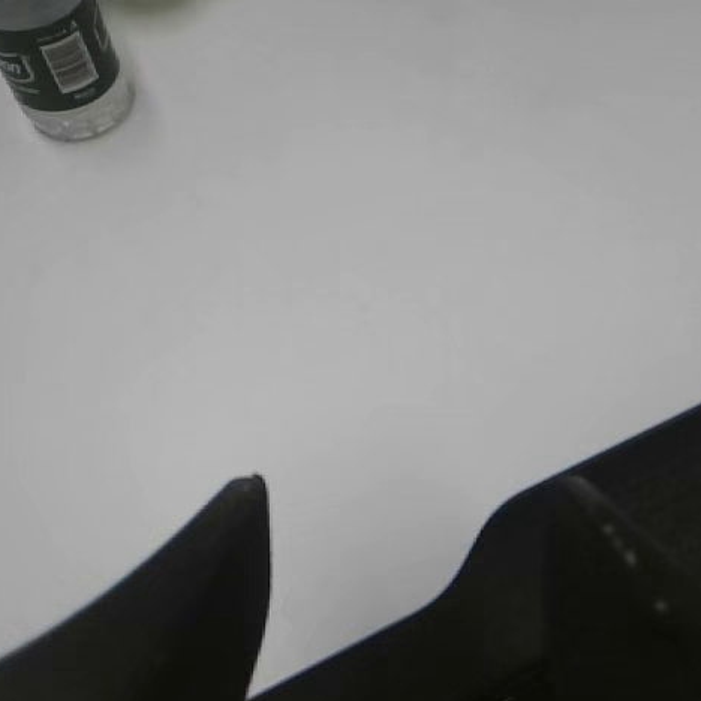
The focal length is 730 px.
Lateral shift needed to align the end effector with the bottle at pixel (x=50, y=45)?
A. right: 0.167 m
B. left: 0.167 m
B
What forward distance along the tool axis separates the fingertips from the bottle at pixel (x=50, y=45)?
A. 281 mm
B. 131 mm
A
